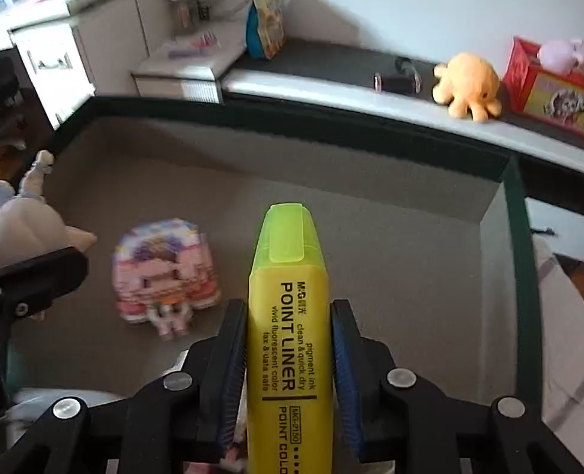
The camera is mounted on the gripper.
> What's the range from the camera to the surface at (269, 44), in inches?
39.2 in
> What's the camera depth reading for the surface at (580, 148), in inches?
30.0 in
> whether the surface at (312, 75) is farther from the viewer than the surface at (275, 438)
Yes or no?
Yes
